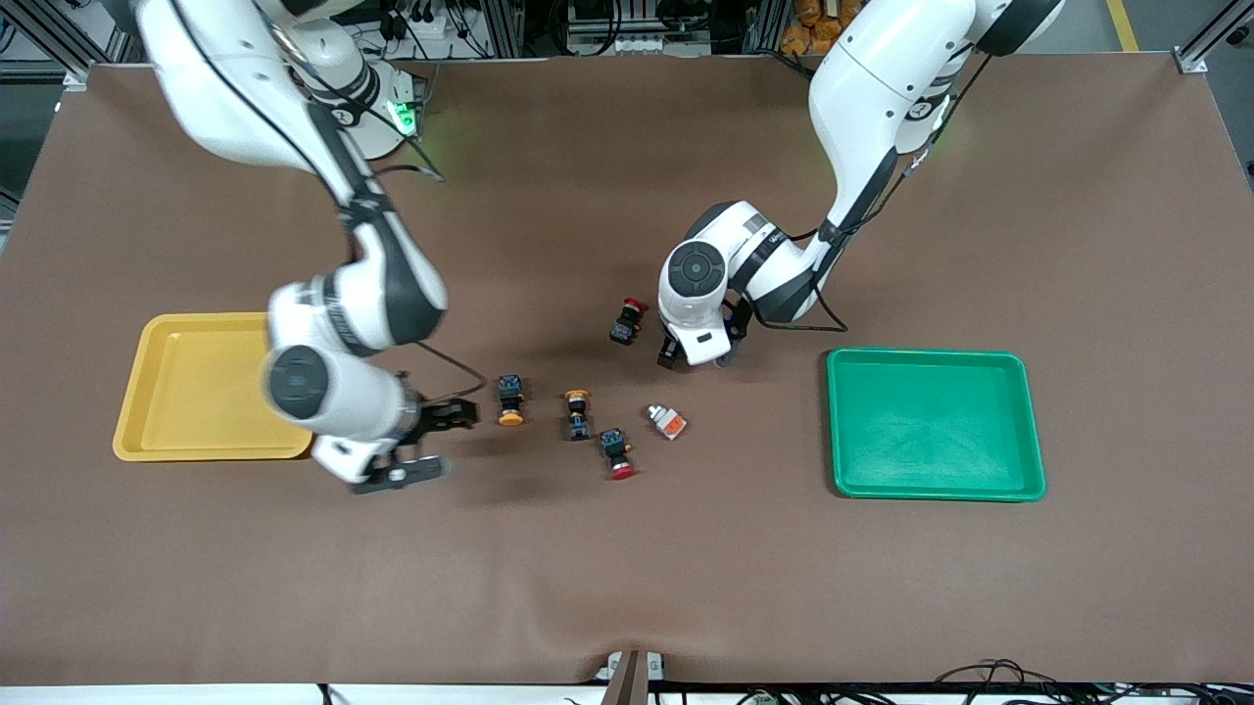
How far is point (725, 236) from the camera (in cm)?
79.5
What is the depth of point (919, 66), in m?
0.648
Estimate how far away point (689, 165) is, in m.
1.255
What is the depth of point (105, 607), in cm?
99.3
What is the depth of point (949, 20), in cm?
62.4
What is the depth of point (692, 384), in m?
1.103
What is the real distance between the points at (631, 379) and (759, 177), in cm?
48.4
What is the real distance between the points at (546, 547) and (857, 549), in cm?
49.2
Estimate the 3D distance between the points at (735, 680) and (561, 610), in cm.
27.7
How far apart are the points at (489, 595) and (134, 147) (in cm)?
116.1
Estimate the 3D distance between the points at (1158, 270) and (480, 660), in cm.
136.4
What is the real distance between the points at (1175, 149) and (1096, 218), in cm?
24.8
